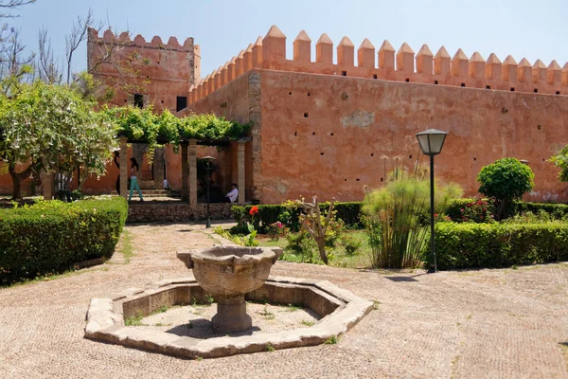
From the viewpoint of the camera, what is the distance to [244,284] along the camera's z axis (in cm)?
496

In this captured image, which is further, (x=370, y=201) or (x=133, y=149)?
(x=133, y=149)

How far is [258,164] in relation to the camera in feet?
50.5

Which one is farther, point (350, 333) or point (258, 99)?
point (258, 99)

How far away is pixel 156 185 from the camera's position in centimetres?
2492

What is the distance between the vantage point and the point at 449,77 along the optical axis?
17.6 m

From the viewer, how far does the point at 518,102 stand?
18.8 metres

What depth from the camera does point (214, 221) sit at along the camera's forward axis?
50.8 feet

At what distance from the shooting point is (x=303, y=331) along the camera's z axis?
423cm

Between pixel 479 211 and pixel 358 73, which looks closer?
pixel 479 211

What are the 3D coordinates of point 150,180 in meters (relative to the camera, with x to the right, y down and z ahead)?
(-6.98, -0.47, 25.44)

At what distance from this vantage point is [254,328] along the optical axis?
5.18m

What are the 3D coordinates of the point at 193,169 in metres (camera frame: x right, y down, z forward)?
(-2.94, -0.66, 15.89)

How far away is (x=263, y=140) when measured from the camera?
50.7 feet

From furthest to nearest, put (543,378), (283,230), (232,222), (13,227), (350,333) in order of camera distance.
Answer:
(232,222) > (283,230) > (13,227) > (350,333) > (543,378)

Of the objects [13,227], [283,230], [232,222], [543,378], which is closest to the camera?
[543,378]

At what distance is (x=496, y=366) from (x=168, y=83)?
24.3 metres

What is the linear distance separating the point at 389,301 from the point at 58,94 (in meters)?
9.89

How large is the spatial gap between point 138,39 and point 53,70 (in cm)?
455

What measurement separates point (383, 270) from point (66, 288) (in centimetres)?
469

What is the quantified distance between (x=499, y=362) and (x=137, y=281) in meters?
4.60

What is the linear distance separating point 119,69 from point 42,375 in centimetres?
2172

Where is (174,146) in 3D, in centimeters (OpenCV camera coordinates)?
(-350, -138, 1561)
